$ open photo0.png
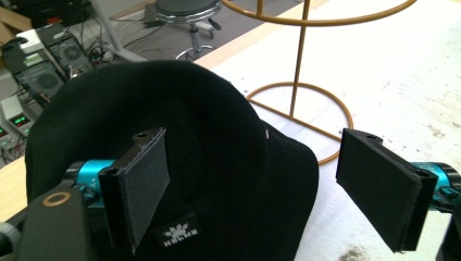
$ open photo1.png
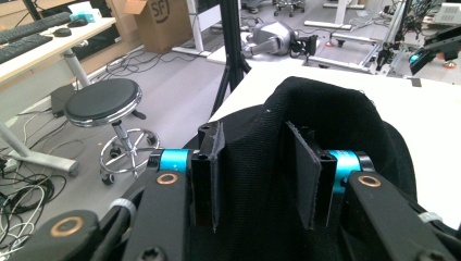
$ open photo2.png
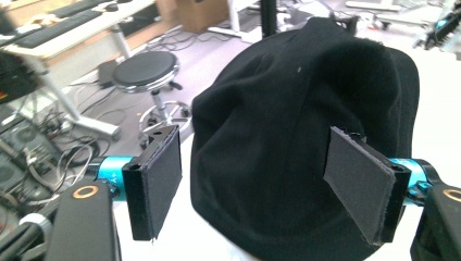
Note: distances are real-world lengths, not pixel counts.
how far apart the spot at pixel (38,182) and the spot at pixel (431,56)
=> Taking depth into account, the spot at pixel (38,182) and the spot at pixel (431,56) are 1.6 meters apart.
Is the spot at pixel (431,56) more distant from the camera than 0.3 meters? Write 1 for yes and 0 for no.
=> 1
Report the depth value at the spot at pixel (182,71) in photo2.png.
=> The range from the camera to the spot at pixel (182,71) in photo2.png is 1.9 meters.
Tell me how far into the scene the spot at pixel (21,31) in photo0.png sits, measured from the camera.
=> The spot at pixel (21,31) in photo0.png lies at roughly 1.7 meters from the camera.
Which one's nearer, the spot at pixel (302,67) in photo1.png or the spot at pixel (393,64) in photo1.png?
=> Looking at the spot at pixel (302,67) in photo1.png and the spot at pixel (393,64) in photo1.png, the camera sits closer to the spot at pixel (302,67) in photo1.png.
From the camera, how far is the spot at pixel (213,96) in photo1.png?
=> Relative to the camera, the spot at pixel (213,96) in photo1.png sits at a depth of 1.7 meters.
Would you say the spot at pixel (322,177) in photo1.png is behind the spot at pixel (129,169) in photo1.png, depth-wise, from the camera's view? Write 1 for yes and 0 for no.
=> 0
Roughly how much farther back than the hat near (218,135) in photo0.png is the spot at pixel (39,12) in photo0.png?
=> Compared with the hat near (218,135) in photo0.png, the spot at pixel (39,12) in photo0.png is farther from the lens by 1.7 meters.
